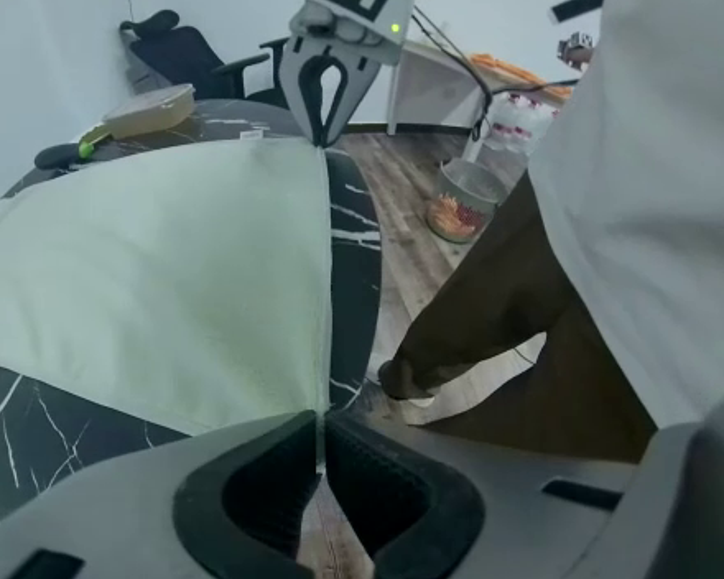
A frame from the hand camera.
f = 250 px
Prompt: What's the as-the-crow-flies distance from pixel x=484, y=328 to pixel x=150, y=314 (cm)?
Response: about 36 cm

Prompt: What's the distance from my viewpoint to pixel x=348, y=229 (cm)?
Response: about 20 cm

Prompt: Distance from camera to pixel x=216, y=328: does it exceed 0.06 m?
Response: yes

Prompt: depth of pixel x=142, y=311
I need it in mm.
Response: about 123 mm

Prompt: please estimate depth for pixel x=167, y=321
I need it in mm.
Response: about 125 mm

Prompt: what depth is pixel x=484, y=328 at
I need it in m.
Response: about 0.32 m

